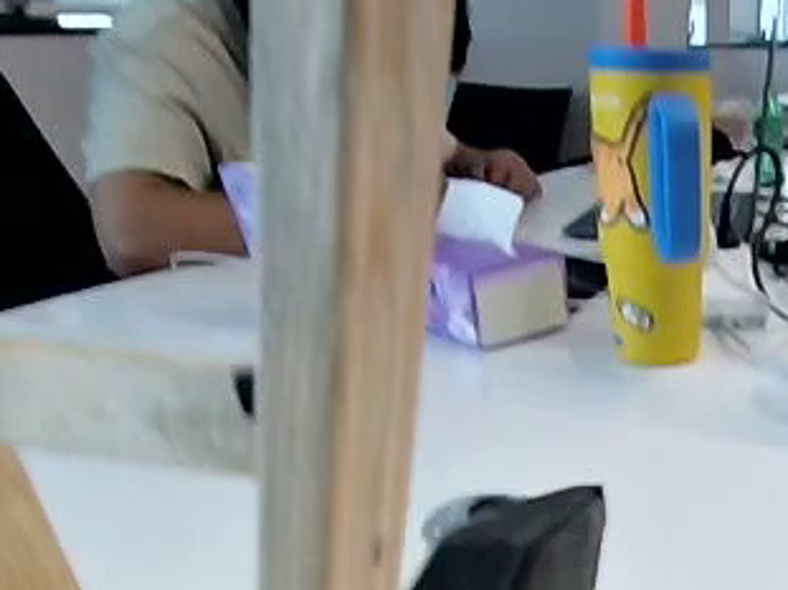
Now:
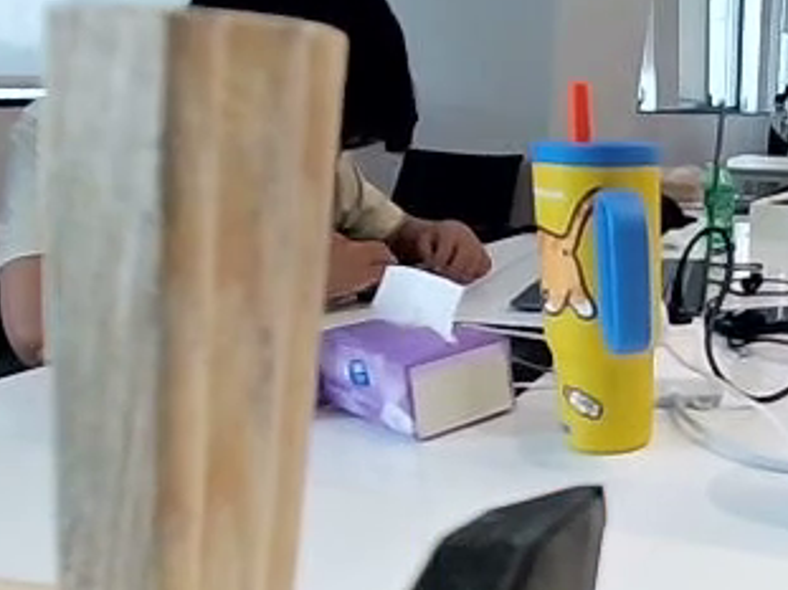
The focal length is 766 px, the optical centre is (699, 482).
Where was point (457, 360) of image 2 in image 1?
[517, 273]
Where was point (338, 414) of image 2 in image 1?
hidden
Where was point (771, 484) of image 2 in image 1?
out of view
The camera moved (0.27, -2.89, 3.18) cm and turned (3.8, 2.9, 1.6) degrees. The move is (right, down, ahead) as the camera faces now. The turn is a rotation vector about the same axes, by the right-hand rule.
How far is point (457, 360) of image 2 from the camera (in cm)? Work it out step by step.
Match in image 1: (517, 273)
Lens distortion: small
Corrected for the turn = (517, 273) rotated by (-3.8, -2.9, -1.6) degrees = (474, 330)
Parallax in y = 330 - 360 = -30 px
Pixels from centre = 330 - 482 = -152 px
Depth = (focal length * move down - pixels from centre * move ahead) / parallax = (766 * (-2.89) - (-152) * 3.18) / (-30) = (-2213.74 - (-483.36)) / (-30) = -1730.38 / (-30) = 57.7 cm
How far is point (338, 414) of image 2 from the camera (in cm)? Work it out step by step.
Match in image 1: hidden, so can't triangulate
Depth ≈ 62.5 cm
